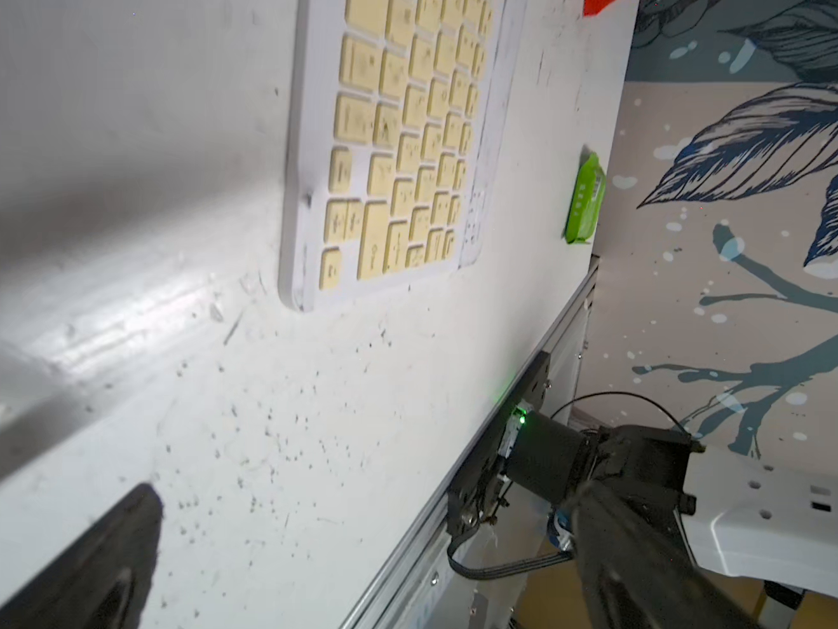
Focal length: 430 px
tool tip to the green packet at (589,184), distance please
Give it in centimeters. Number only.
38.6
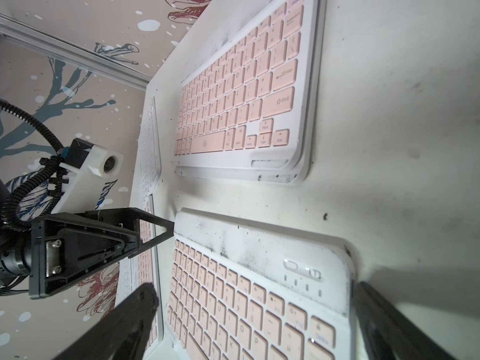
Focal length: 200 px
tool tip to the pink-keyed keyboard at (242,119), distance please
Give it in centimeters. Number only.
12.7
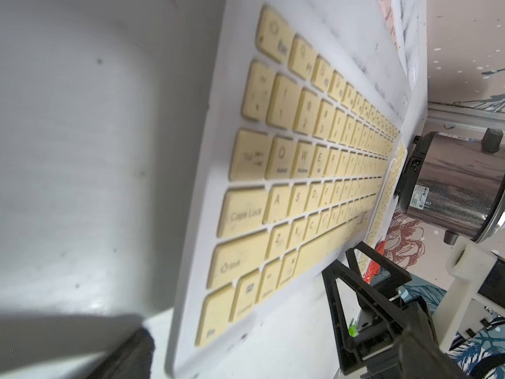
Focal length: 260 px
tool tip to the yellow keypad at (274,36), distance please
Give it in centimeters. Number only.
9.7
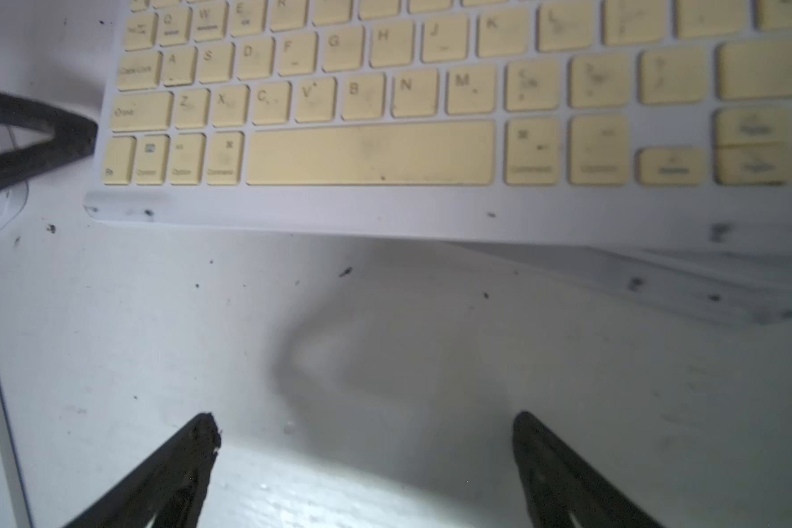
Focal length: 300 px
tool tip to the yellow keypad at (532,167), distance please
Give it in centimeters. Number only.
8.8
